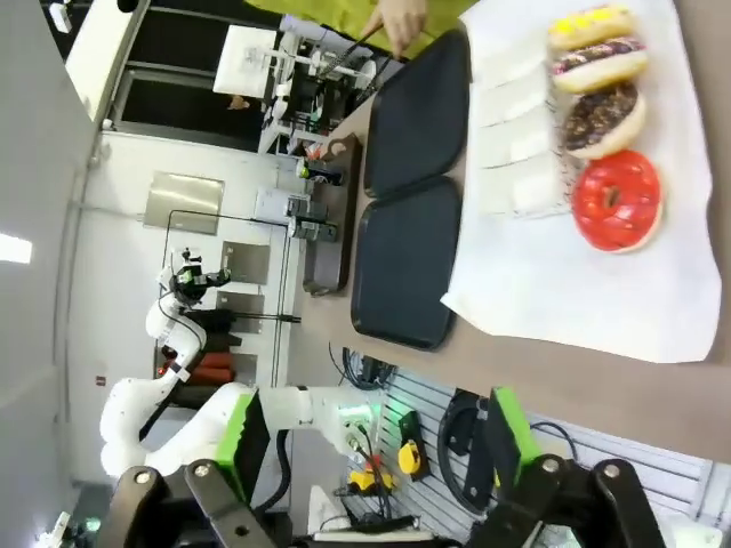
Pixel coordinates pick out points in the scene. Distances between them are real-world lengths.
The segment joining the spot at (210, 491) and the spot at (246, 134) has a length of 473.0cm.
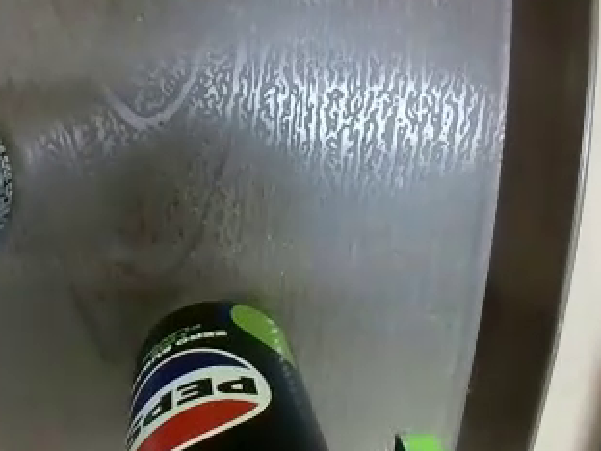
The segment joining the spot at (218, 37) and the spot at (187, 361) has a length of 9.6cm.
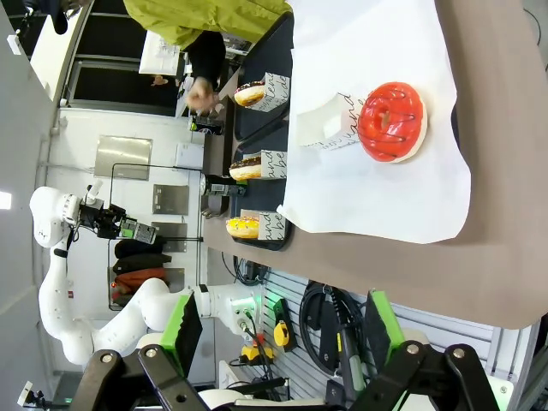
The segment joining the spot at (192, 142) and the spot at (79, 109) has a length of 181.0cm.
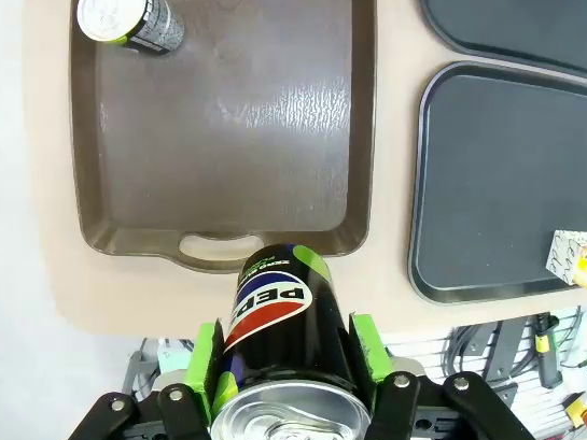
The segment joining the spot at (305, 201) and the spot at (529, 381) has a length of 68.7cm.
